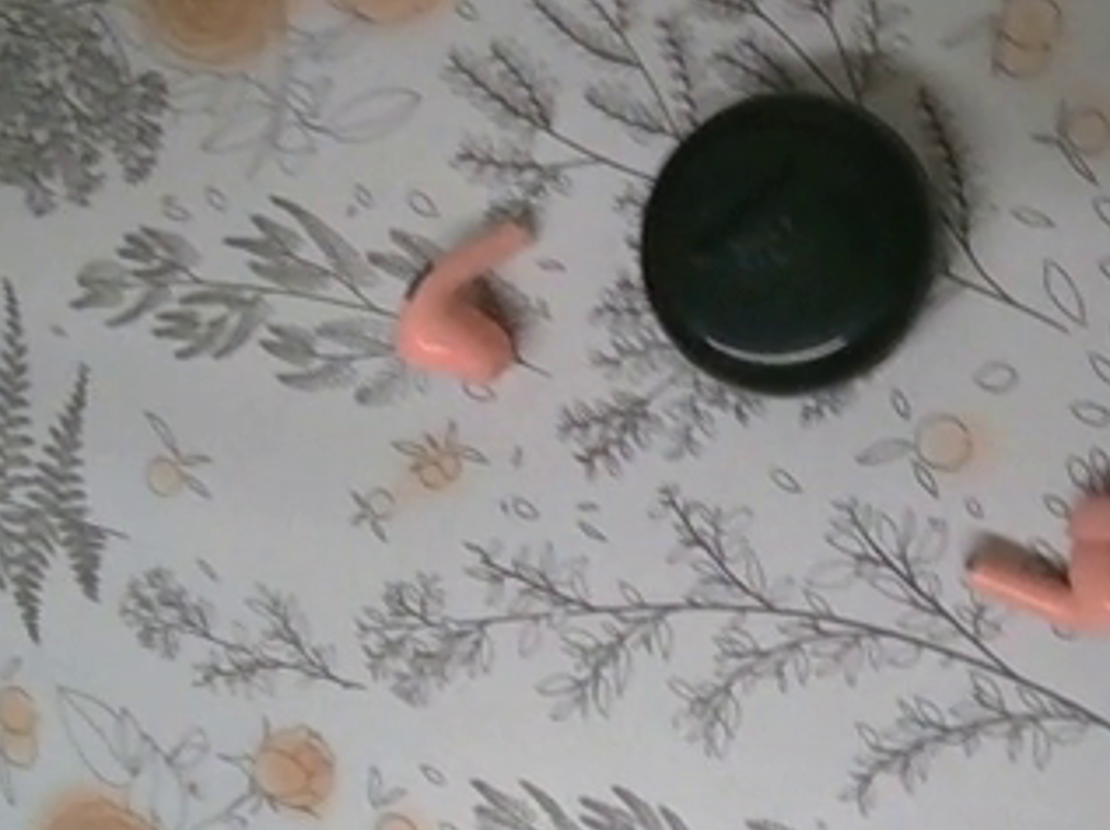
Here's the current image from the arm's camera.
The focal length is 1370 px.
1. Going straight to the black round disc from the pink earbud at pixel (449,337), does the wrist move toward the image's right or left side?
right
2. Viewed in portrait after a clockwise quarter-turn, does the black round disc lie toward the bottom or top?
bottom
